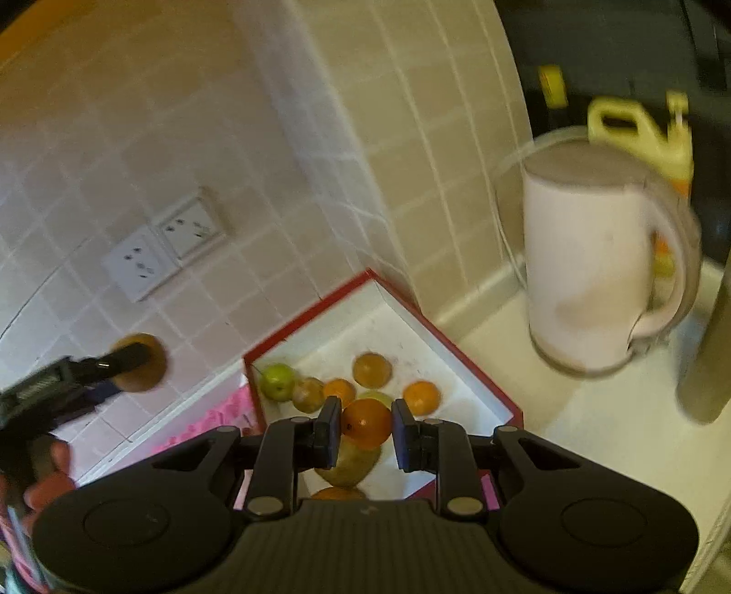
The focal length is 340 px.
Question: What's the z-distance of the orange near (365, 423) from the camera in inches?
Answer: 4.8

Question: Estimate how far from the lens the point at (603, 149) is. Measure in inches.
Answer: 9.6

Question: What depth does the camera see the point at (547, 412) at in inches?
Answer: 13.8

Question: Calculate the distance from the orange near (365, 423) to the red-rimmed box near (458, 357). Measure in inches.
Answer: 9.2

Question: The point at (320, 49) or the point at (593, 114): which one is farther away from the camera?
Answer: point at (593, 114)

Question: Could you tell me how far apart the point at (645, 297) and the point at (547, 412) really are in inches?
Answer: 6.9

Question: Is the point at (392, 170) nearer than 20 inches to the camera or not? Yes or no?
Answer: Yes.

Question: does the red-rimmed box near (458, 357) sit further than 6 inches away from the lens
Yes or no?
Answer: Yes.

